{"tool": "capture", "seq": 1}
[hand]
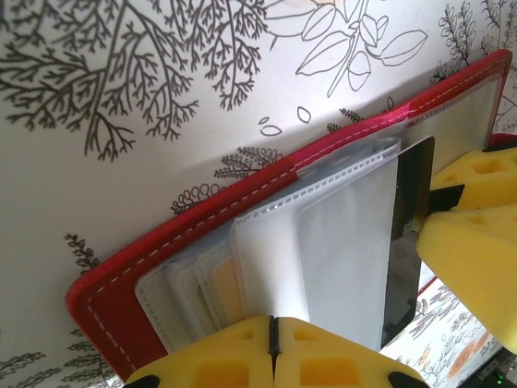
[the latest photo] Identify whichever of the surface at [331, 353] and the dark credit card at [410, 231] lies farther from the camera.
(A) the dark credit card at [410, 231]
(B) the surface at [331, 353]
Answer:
A
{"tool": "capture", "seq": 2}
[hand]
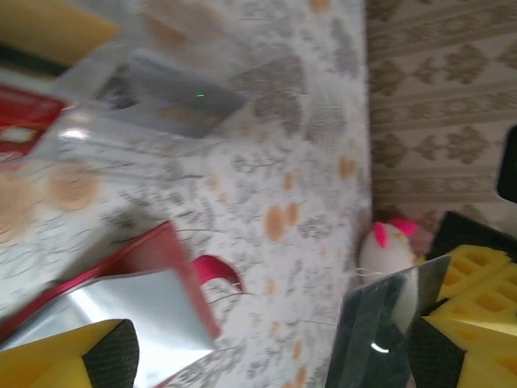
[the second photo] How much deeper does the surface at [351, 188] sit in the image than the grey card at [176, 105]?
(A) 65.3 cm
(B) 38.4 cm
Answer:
B
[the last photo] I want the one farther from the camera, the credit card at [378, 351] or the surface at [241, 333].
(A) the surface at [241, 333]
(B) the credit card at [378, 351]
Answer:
A
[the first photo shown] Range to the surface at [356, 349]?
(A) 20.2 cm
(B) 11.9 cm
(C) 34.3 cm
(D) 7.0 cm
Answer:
D
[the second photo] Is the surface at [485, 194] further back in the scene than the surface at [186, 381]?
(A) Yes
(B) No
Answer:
A
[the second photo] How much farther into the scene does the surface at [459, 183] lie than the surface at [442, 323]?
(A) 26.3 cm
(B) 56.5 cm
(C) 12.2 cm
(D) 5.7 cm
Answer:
B
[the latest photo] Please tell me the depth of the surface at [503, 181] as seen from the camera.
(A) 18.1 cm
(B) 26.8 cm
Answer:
A
